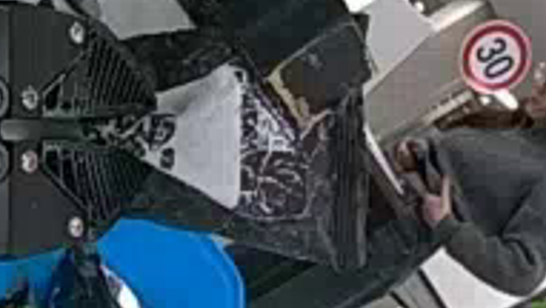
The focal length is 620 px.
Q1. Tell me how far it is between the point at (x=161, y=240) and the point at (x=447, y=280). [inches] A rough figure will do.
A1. Close to 276 inches.

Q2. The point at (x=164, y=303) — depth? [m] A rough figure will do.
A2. Estimated at 0.57 metres.

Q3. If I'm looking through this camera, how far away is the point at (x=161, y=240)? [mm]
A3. 558 millimetres.

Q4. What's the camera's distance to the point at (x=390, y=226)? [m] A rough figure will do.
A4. I'd say 1.34 metres.

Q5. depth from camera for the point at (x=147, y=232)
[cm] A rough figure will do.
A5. About 55 centimetres from the camera.

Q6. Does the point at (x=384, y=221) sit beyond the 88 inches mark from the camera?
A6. no

